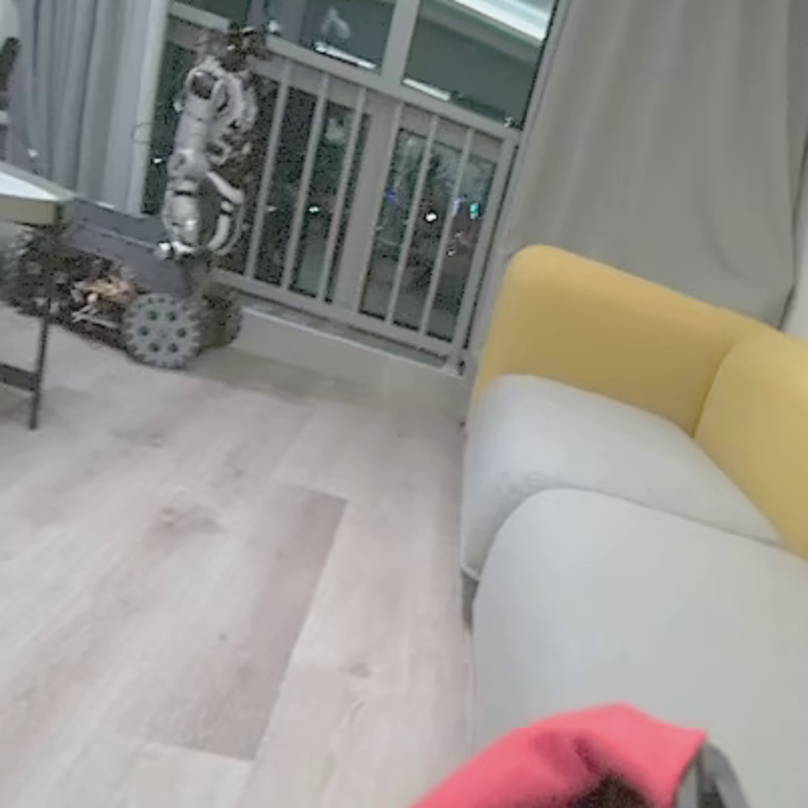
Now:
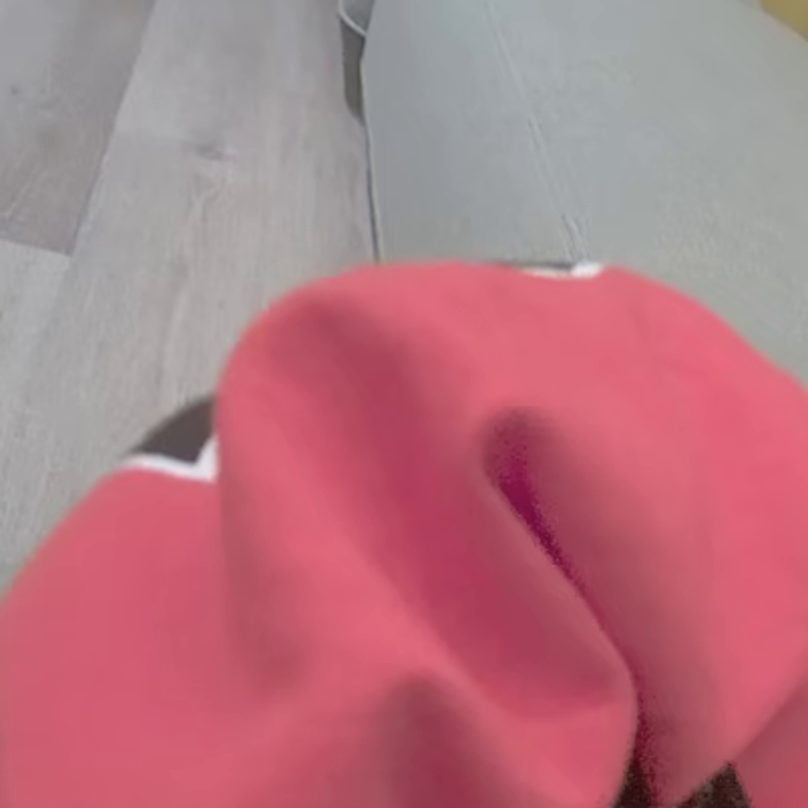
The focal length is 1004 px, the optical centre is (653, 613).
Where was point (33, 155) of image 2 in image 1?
[231, 684]
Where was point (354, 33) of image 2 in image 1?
[470, 577]
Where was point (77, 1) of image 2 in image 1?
[270, 562]
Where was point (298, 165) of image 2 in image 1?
[423, 674]
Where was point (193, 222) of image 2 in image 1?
[342, 727]
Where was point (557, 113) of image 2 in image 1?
[606, 662]
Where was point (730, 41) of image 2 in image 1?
[744, 581]
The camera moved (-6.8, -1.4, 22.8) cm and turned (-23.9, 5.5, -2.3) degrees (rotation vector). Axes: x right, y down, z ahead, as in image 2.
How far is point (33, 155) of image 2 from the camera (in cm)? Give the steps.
In image 1: (231, 684)
Lens distortion: too large to triangulate
Depth: about 103.3 cm
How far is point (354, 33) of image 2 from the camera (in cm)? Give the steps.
In image 1: (470, 577)
Lens distortion: small
Corrected for the turn = (470, 577) rotated by (23.9, -5.5, 2.3) degrees = (351, 106)
Shift in y = 106 - 33 = 73 px
Pixels from centre = 106 - 613 = -507 px
Depth = (focal length * move down - pixels from centre * move ahead) / shift = (1004 * (-1.4) - (-507) * 22.8) / 73 = (-1405.6 - (-11559.6)) / 73 = 10154 / 73 = 139.1 cm
